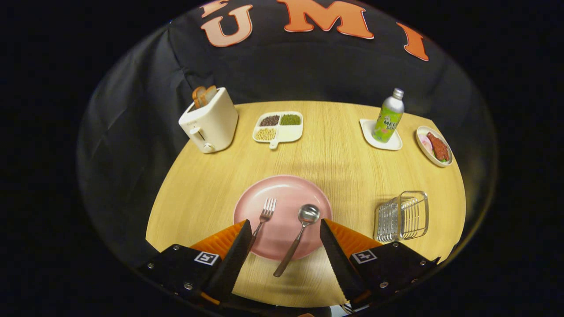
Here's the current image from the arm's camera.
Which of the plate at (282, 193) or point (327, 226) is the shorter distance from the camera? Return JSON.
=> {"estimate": "point (327, 226)"}
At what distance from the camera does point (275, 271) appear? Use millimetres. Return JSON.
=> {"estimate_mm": 213}
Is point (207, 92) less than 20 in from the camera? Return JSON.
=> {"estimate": true}
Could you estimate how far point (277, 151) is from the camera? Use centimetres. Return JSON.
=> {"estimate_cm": 40.8}
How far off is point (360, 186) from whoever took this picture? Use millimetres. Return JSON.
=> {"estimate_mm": 303}
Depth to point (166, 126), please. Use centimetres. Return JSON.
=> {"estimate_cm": 61.7}
